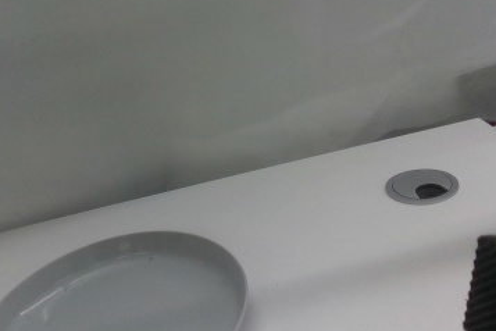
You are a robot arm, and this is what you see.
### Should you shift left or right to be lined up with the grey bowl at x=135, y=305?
left

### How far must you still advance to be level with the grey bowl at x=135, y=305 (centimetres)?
about 27.7 centimetres

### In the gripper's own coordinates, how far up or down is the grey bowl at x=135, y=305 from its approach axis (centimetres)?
down: 21.3 centimetres

